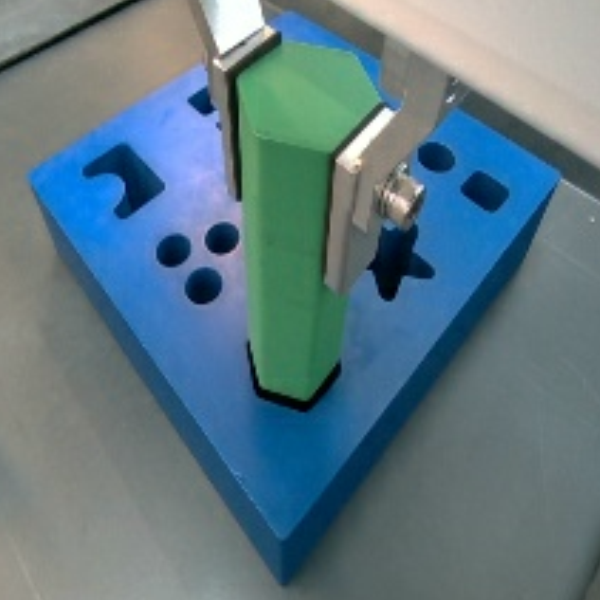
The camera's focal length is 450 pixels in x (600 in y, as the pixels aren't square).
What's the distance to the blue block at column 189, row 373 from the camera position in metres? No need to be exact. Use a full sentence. Along the camera's viewing axis, the blue block at column 189, row 373 is 0.20 m out.
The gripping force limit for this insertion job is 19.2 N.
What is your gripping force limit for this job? The gripping force limit is 19.2 N.
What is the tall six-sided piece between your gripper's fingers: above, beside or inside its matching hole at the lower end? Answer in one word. Inside
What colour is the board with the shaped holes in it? The board with the shaped holes is blue.
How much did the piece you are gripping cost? I can't tell what it cost from the photo.
